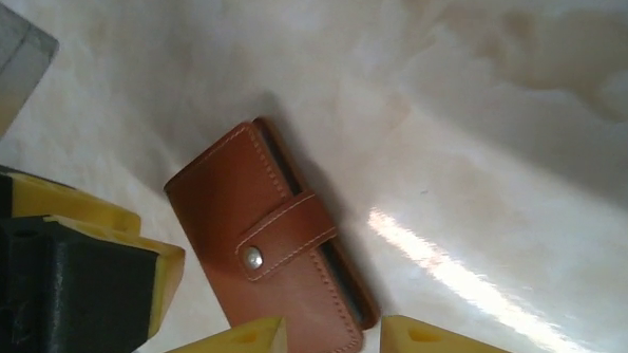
Is the card holder at pixel (263, 237) left or right of the robot hand?
left
Question for the scene: gripper goes 5 centimetres ahead in its facing direction — is the card holder at pixel (263, 237) still beyond it?
Yes.
